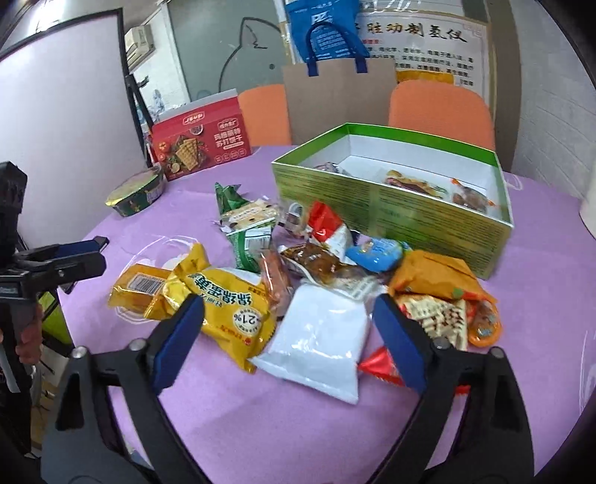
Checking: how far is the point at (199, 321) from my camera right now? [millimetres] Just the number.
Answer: 96
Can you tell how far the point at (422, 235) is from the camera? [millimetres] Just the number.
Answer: 196
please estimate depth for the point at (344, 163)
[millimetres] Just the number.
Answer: 403
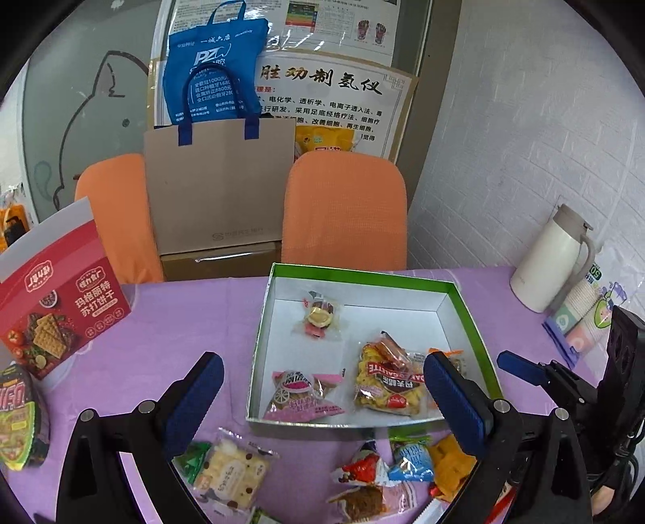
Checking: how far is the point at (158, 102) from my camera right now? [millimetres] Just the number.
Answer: 535
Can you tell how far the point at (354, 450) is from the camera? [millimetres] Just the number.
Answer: 225
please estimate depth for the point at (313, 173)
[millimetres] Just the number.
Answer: 581
